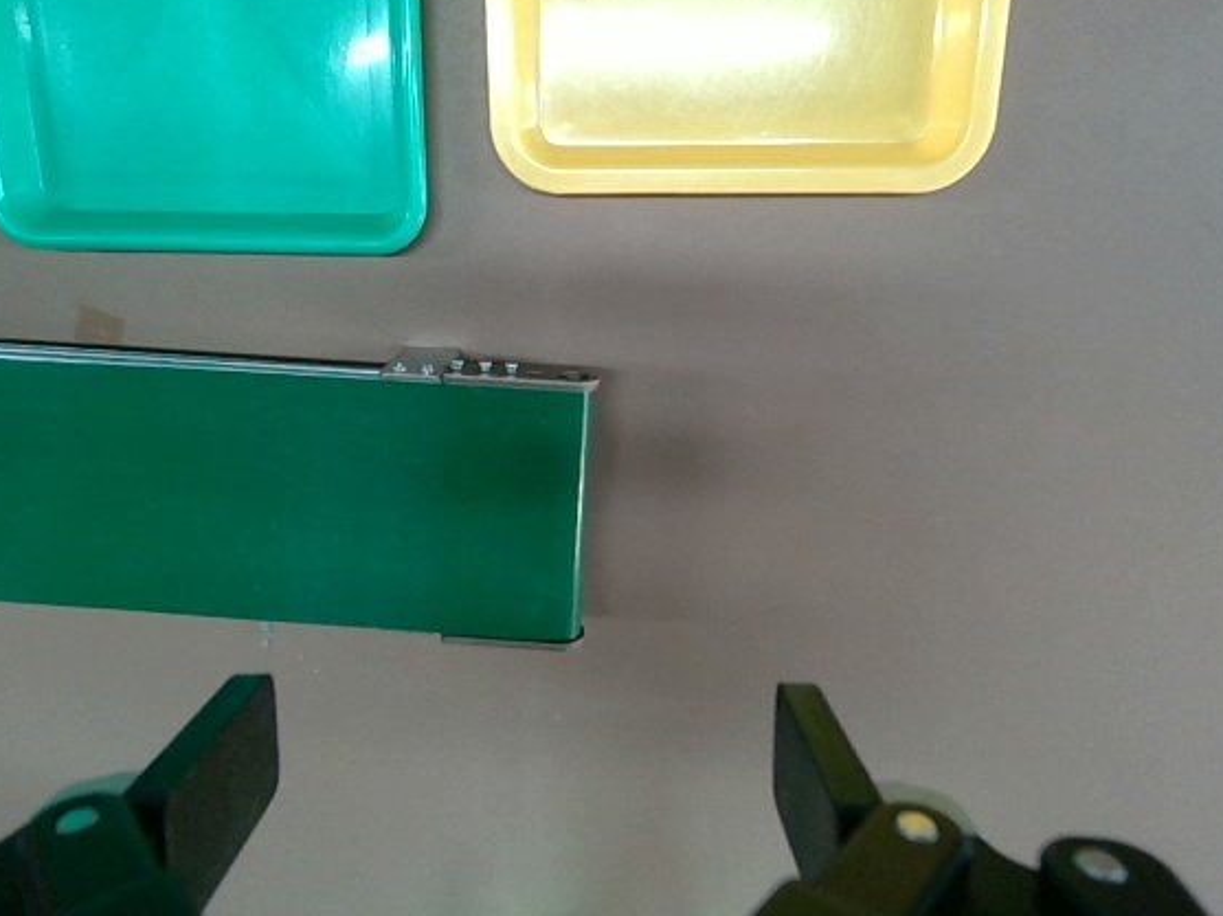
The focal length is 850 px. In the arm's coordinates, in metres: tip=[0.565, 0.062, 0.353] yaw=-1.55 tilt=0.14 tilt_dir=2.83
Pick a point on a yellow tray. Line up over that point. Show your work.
Yellow tray: pixel (752, 27)
Spot straight below the gripper: (592, 345)
Offset right in the picture ≈ 0.089 m
Offset up in the picture ≈ 0.175 m
Picture right, in the arm's axes = (cos(yaw), sin(yaw)) = (cos(-1.55), sin(-1.55)) = (0.021, -1.000)
Picture up, in the arm's axes = (-sin(yaw), cos(yaw)) = (1.000, 0.021)
Move = offset right · picture right + offset up · picture up = 0.089 · (0.021, -1.000) + 0.175 · (1.000, 0.021) = (0.177, -0.085) m
Target = tip + move = (0.565, 0.062) + (0.177, -0.085) = (0.742, -0.023) m
Distance to move = √(0.177² + (-0.085)²) = 0.196 m
Lined up already (within 0.02 m)? 0.196 ≥ 0.02, so no
